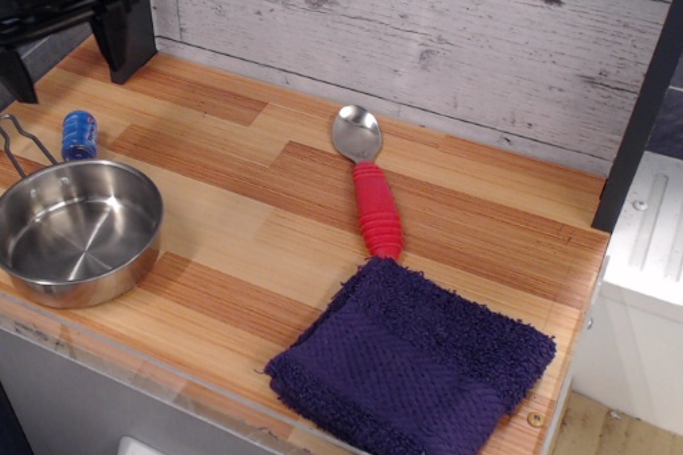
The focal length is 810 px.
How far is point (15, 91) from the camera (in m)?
0.461
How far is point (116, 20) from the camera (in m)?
0.455
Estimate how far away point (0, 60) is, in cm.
43.8
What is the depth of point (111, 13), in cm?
45.0
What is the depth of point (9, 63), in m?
0.443
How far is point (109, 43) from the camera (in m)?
0.467
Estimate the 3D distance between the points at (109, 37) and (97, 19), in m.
0.014
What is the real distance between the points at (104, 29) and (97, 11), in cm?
1.1
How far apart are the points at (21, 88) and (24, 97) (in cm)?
0.8
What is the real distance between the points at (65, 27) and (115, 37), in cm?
2.8
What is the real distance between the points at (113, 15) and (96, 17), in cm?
1.0
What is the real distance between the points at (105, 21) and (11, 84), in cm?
6.4
